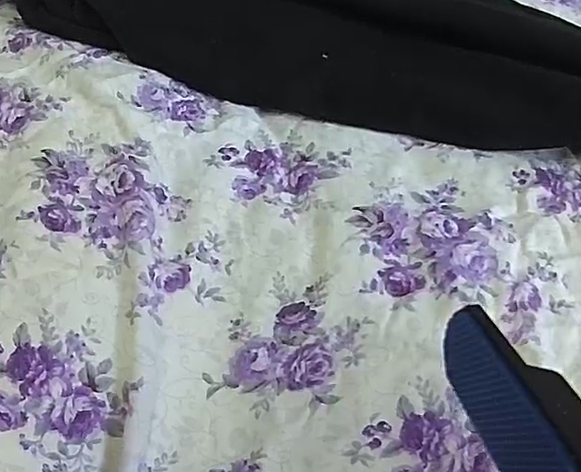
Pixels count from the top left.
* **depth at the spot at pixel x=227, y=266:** 9 inches
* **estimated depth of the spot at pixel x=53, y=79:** 11 inches
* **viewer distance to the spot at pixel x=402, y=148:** 11 inches
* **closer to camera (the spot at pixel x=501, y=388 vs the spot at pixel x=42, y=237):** The spot at pixel x=501, y=388
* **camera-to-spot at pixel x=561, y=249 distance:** 10 inches
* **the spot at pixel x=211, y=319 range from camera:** 9 inches
